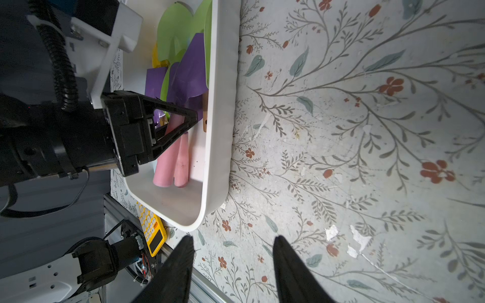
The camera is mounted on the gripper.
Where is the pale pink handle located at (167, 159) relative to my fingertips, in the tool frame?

Left by 10.7 centimetres, down by 4.5 centimetres, forward by 16.9 centimetres.

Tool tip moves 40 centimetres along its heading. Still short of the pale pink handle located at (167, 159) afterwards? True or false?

False.

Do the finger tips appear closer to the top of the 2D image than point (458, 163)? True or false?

False.

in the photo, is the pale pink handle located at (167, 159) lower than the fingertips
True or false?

False.

